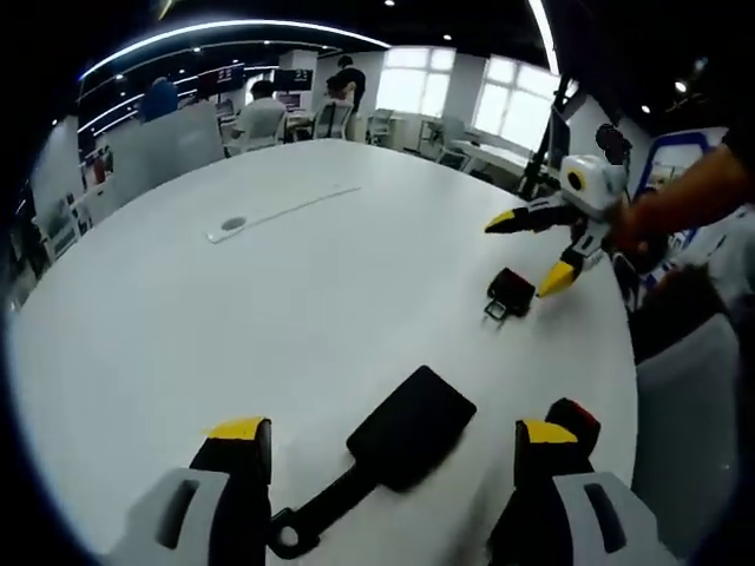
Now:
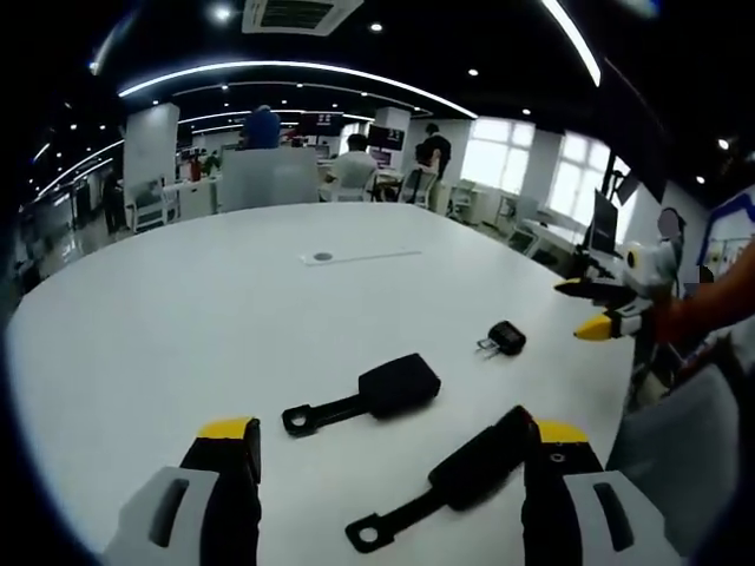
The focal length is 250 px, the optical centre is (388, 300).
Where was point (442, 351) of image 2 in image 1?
[442, 335]
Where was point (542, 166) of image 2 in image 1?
[464, 89]
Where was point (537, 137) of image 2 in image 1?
[458, 61]
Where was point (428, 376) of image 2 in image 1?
[454, 401]
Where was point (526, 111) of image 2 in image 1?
[447, 36]
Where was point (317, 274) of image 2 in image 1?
[230, 253]
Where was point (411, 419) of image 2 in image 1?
[442, 465]
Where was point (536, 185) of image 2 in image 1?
[459, 108]
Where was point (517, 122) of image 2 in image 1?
[436, 47]
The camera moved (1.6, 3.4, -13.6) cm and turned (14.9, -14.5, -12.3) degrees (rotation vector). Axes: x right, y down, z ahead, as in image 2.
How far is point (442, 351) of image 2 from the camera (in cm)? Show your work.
Match in image 1: (442, 335)
Lens distortion: small
With the camera's turn undone = (442, 335) rotated by (-14.9, 14.5, 12.3) degrees = (503, 433)
Disparity in y = 433 − 351 = 82 px
Pixels from centre = 433 − 300 = 133 px
Depth = (focal length × move down − pixels from centre × move ahead) ÷ disparity = (250 × 3.4 − 133 × (-13.6)) ÷ 82 = (850 − (-1808.8)) ÷ 82 = 2658.8 ÷ 82 = 32.4 cm
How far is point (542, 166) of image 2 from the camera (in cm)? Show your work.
Match in image 1: (464, 89)
Lens distortion: too large to triangulate
Estimated depth ≈ 366.6 cm
